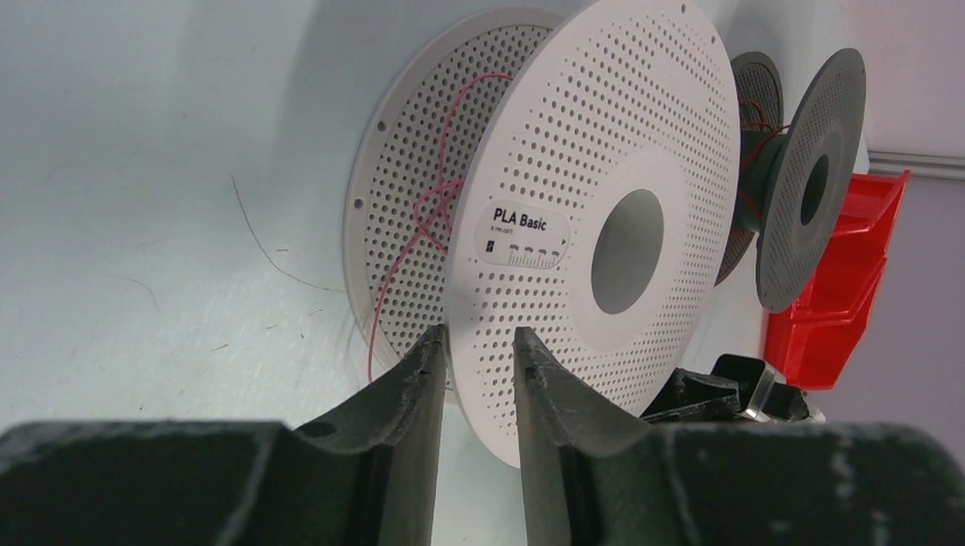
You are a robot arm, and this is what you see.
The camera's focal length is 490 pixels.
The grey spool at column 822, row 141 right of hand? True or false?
True.
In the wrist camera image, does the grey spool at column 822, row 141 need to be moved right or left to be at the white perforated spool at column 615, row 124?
Left.
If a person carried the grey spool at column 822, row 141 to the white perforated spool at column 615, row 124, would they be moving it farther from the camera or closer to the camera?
Closer.
